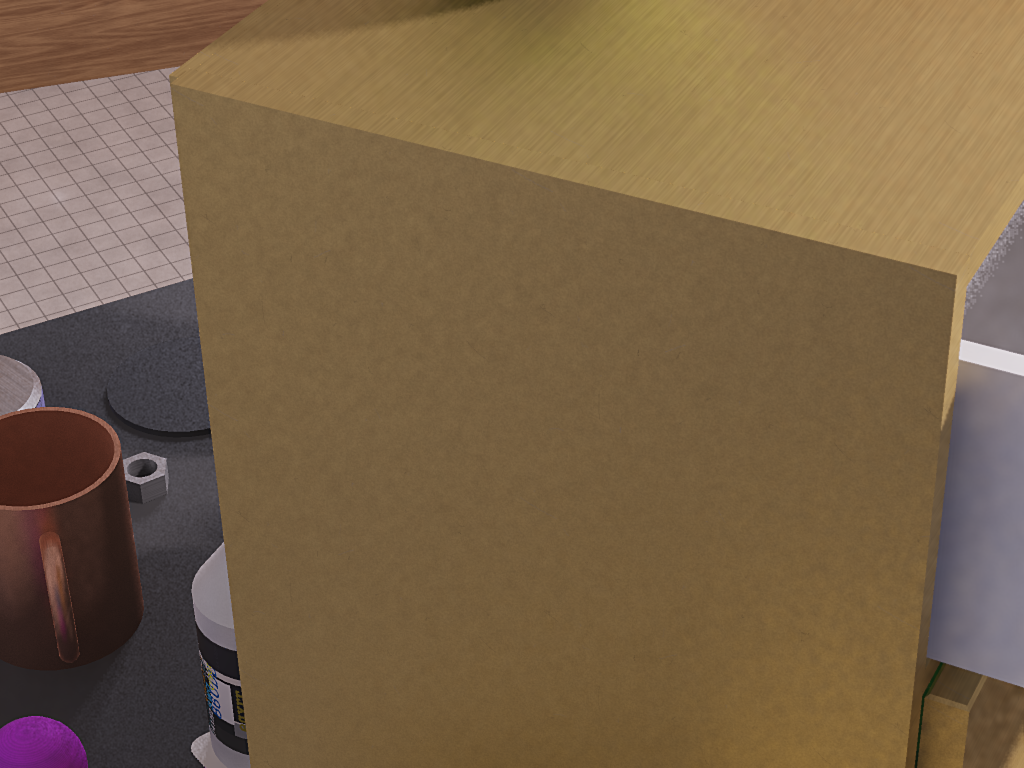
How far from the camera would you say the spot at pixel (101, 390) is, in m? Format: JSON
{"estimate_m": 1.375}

Need depth of the nut at (146, 477) from the camera. [m] Format: JSON
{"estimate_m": 1.283}

Compute the depth of the mug at (64, 543) in camera coordinates. [m] Format: JSON
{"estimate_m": 1.135}

Tell me the distance from the camera to the spot at pixel (176, 269). [m] Format: JSON
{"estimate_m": 3.110}

depth check: the spot at pixel (30, 659) vs the spot at pixel (347, 156), which is farther
Format: JSON
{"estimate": "spot at pixel (30, 659)"}

Depth of the spot at pixel (268, 507) from the viewer, in m? Format: JSON
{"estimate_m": 0.669}

